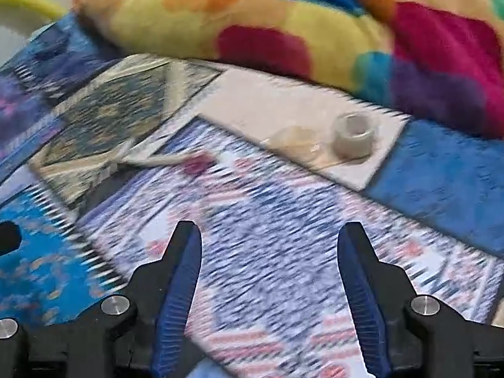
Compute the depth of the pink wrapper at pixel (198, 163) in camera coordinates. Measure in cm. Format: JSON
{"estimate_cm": 35.2}
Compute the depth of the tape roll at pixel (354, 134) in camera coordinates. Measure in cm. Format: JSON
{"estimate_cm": 33.4}
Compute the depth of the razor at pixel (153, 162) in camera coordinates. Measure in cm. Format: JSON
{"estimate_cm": 35.6}
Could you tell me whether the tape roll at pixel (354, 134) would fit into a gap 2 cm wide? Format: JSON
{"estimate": false}
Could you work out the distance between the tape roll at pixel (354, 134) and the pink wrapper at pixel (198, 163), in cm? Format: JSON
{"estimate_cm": 14.6}
